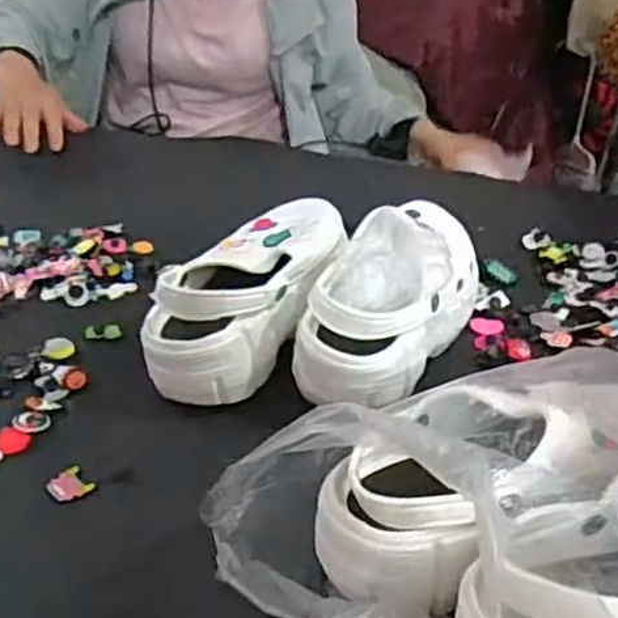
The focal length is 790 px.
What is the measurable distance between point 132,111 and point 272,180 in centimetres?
32.3

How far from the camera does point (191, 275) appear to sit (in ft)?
2.180

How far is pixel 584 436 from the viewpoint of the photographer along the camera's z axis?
17.35 inches

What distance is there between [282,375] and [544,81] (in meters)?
2.204

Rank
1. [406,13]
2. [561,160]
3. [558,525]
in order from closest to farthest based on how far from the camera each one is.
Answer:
[558,525] < [406,13] < [561,160]

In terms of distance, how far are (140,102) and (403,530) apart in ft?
3.325

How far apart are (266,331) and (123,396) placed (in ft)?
0.413

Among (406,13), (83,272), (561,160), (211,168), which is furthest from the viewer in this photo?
(561,160)

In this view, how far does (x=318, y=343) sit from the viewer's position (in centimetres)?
58.5

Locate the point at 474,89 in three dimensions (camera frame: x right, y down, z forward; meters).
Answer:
(0.486, -0.628, 2.398)

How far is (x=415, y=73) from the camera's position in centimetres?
234.7

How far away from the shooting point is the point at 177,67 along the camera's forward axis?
1205mm

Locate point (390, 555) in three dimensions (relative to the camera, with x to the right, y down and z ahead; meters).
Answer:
(0.045, 0.135, 0.418)

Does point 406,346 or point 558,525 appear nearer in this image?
point 558,525

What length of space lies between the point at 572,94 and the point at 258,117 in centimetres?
168.9

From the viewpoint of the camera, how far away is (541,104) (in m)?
2.542

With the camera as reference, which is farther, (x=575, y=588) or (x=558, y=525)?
(x=558, y=525)

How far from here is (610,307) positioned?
2.409ft

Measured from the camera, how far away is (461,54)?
2348 mm

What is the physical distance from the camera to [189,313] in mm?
609

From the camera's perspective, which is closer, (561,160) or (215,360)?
(215,360)

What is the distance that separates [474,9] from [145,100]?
1.361 m

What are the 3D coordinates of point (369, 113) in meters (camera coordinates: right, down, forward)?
(0.099, -0.306, 1.311)
